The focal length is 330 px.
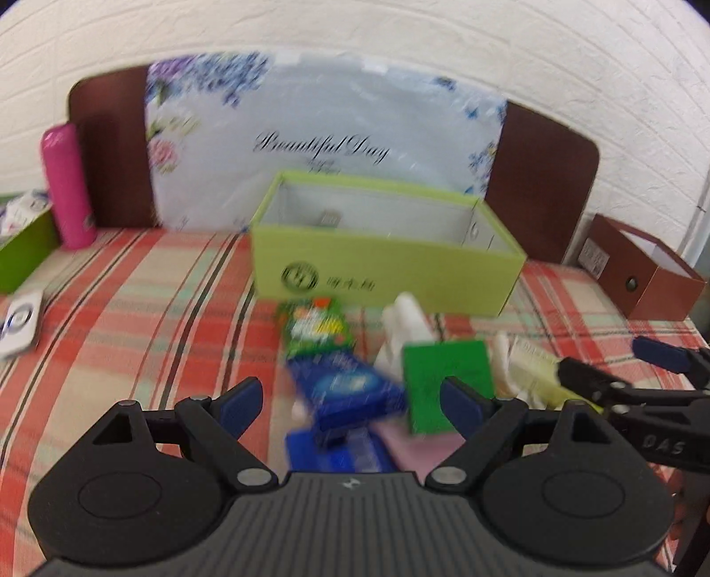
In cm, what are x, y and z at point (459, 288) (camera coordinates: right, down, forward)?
(11.3, -1.3, 33.0)

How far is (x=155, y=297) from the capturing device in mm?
314

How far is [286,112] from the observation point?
355 millimetres

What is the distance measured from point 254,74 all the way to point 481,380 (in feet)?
1.32

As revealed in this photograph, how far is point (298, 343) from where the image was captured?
0.906 feet

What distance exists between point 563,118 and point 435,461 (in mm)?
518

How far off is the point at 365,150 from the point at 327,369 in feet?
0.96

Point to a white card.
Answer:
(18,322)

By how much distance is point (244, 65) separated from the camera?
12.24 inches

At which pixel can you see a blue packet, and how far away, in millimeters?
(351, 391), 186 millimeters

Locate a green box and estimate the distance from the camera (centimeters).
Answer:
(435, 371), 20.3 centimeters

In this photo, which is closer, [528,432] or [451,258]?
[528,432]

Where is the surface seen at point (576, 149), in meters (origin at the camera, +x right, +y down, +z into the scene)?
(0.356, -0.239, 0.391)

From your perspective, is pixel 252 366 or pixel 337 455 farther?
pixel 252 366

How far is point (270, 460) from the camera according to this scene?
0.21 metres

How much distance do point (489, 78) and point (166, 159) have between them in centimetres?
45.7

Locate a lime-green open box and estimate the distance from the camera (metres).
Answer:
[382,262], 0.306 metres

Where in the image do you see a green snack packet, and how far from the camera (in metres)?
(317, 329), 0.291 metres

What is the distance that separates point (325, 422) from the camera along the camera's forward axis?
0.17 meters

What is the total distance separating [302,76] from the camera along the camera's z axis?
1.078ft

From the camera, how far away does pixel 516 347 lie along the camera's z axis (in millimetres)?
293

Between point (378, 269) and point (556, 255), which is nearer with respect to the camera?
point (378, 269)
